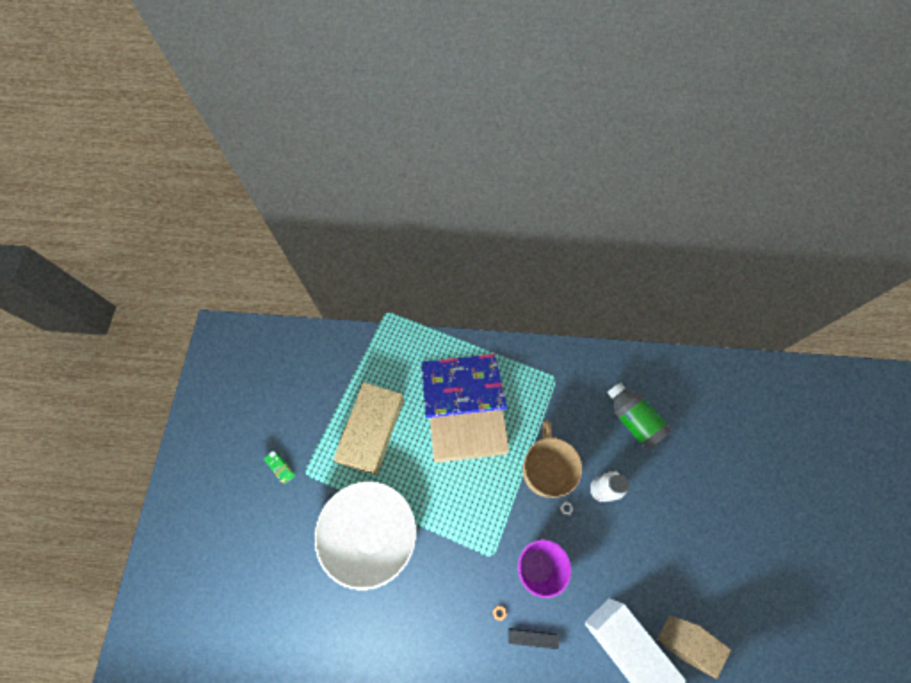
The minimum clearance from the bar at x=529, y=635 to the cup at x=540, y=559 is 0.064 meters.
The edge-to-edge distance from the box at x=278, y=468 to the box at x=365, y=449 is 0.078 meters.
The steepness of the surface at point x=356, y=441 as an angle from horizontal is 0°.
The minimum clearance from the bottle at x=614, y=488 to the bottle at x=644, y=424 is 0.080 meters.
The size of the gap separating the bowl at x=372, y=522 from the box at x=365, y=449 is 0.019 meters.
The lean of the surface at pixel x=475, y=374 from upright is 65°.
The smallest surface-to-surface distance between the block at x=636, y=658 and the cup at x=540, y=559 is 0.070 meters.
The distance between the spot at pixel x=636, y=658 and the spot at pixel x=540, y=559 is 0.194 meters.
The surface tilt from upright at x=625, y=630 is 90°.
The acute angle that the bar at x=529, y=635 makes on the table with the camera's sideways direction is 6°.
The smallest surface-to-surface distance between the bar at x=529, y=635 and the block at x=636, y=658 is 0.048 meters.
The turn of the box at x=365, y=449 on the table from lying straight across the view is 73°.
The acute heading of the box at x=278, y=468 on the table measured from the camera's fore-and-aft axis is 43°.
